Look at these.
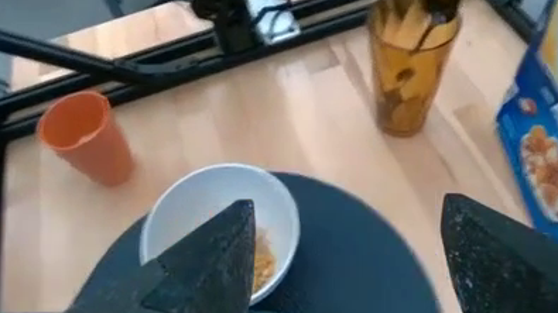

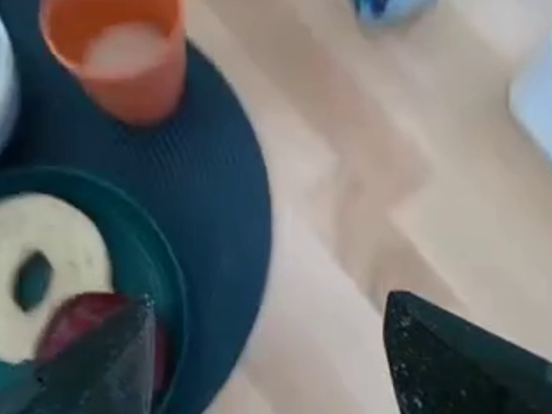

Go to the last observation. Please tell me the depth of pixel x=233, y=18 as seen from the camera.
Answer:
17.1 inches
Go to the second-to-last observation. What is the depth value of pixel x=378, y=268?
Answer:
18.5 inches
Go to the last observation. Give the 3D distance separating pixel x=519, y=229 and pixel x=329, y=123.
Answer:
5.8 inches
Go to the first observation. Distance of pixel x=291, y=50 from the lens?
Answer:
26.3 inches
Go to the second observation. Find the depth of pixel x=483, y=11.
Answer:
17.4 inches
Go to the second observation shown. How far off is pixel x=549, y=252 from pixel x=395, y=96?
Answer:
5.8 inches
